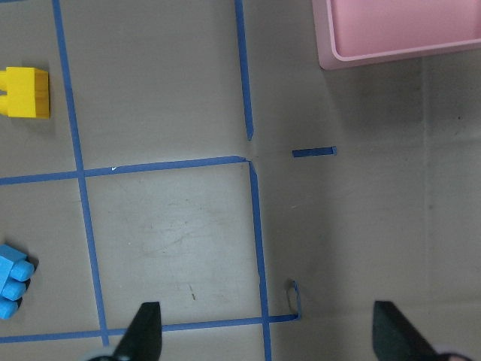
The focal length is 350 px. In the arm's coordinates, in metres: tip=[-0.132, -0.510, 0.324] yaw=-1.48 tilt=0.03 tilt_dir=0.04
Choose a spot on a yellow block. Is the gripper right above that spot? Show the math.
Yellow block: pixel (26, 91)
Spot straight below the gripper: (252, 203)
Gap right in the picture ≈ -0.286 m
Gap up in the picture ≈ 0.155 m
Picture right, in the arm's axes = (cos(yaw), sin(yaw)) = (cos(-1.48), sin(-1.48)) = (0.091, -0.996)
Picture up, in the arm's axes = (-sin(yaw), cos(yaw)) = (0.996, 0.091)
Move = gap right * picture right + gap up * picture up = -0.286 * (0.091, -0.996) + 0.155 * (0.996, 0.091) = (0.128, 0.299) m
Goal = tip + move = (-0.132, -0.510) + (0.128, 0.299) = (-0.004, -0.211) m
Distance to move = sqrt(0.128^2 + 0.299^2) = 0.325 m
Lined up (within 0.02 m)? 0.325 >= 0.02, so no
